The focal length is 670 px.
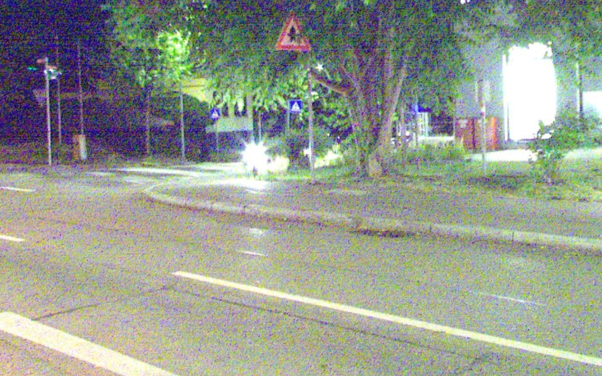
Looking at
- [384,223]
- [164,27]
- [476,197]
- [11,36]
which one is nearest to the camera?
[384,223]

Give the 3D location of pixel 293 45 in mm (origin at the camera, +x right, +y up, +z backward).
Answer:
(-126, 2555, -12092)

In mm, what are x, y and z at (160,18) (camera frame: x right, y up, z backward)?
(-2870, 3384, -13554)

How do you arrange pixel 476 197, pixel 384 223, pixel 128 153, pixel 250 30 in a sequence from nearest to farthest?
1. pixel 384 223
2. pixel 476 197
3. pixel 250 30
4. pixel 128 153

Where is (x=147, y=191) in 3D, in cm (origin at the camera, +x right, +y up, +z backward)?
(-353, -5, -1565)

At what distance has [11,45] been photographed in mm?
31421

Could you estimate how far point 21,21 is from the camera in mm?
33780

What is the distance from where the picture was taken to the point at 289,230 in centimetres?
898

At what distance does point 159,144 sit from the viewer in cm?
3860

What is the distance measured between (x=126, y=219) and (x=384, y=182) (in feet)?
15.5

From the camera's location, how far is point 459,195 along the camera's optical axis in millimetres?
10464

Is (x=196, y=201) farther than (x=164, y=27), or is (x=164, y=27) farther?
(x=164, y=27)

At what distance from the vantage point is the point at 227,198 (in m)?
11.4

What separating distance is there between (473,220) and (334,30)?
17.2ft

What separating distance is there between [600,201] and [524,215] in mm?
1473

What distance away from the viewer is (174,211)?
1128 centimetres

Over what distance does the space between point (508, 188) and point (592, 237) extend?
4359mm

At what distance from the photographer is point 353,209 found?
9685 millimetres

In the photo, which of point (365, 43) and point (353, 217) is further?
point (365, 43)

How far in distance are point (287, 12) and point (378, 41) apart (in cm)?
225

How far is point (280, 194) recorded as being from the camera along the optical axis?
1160 cm

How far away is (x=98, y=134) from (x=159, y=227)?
1375 inches
